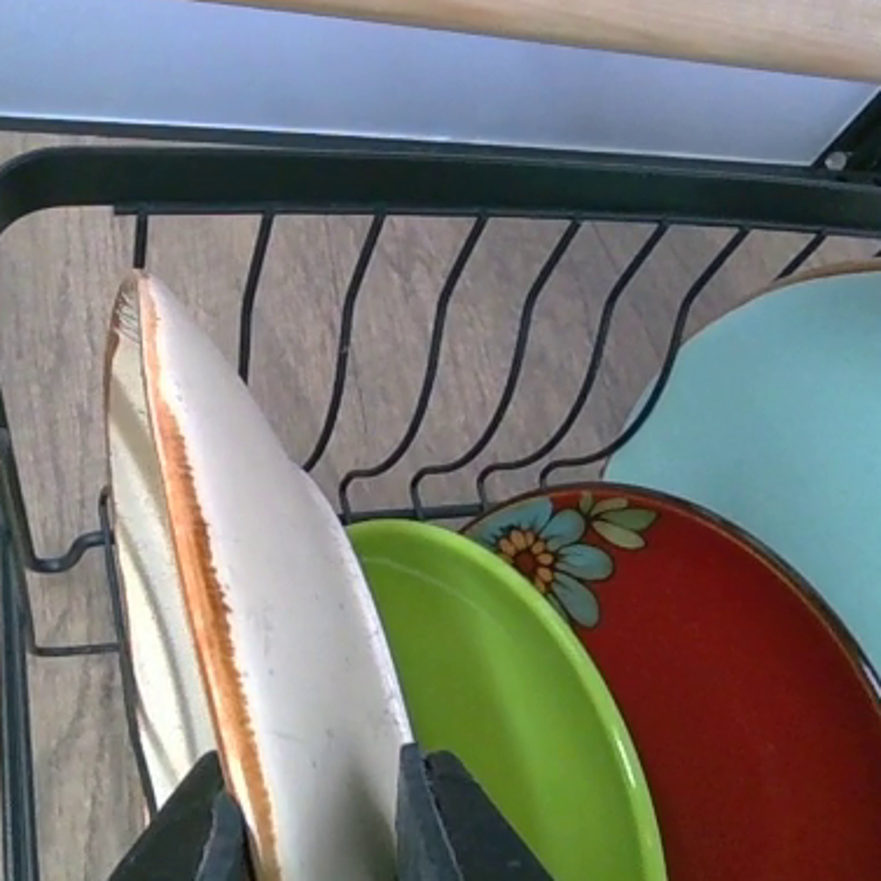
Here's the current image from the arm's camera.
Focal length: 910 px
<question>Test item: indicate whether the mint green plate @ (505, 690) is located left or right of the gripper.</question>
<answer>right</answer>
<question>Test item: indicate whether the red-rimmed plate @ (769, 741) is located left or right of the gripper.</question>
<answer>right</answer>
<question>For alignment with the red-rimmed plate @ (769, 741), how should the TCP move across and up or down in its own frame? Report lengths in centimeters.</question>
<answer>9.6 cm right and 6.2 cm down</answer>
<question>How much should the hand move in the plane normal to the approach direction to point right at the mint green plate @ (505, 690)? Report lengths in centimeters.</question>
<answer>3.9 cm right and 5.1 cm down</answer>
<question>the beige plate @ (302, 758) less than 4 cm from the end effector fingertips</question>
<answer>yes</answer>
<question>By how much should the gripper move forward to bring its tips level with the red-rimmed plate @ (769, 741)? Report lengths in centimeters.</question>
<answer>8.2 cm</answer>
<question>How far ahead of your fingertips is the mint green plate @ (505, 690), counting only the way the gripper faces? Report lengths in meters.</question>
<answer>0.085 m</answer>
